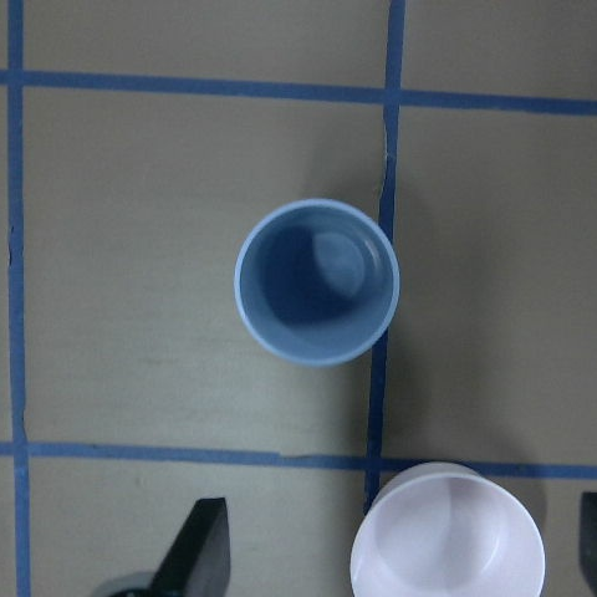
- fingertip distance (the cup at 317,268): 235 mm.
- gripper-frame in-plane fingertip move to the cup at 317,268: 37 mm left, then 55 mm up.
